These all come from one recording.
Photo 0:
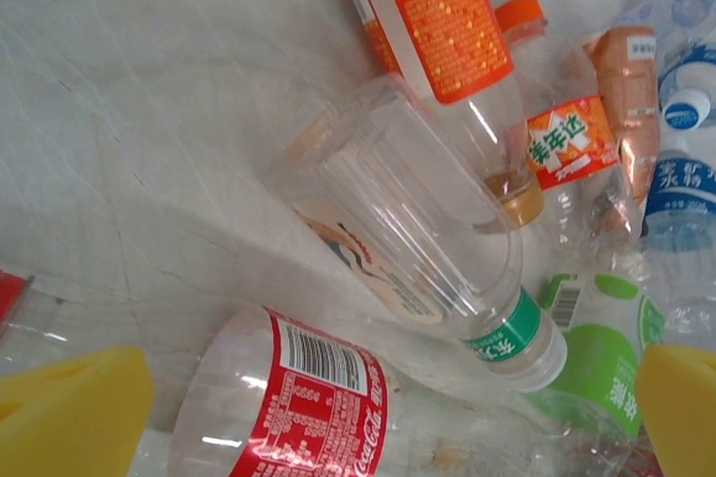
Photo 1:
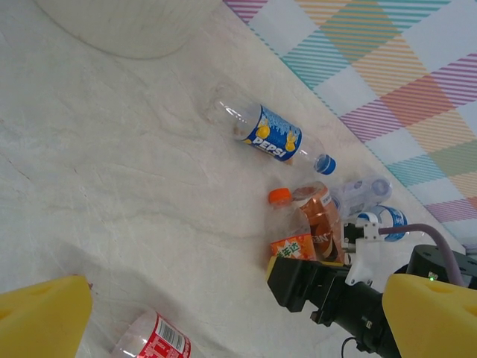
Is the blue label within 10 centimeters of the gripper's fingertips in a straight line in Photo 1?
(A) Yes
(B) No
(B)
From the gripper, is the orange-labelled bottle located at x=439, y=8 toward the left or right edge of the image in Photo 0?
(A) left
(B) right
(B)
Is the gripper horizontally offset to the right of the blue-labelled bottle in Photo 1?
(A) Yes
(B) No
(B)
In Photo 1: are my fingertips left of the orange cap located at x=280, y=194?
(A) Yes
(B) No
(A)
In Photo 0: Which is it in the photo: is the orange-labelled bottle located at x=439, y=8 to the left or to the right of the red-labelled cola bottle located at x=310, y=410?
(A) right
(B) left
(A)
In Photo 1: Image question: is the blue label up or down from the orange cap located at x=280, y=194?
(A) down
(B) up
(B)
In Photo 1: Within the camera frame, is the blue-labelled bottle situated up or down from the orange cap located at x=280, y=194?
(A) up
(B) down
(A)
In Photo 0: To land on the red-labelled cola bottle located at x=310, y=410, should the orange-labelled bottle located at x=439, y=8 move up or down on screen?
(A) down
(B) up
(A)
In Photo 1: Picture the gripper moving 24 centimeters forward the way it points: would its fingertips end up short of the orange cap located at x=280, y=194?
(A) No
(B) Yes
(B)
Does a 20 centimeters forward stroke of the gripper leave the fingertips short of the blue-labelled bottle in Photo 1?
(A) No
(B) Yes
(B)
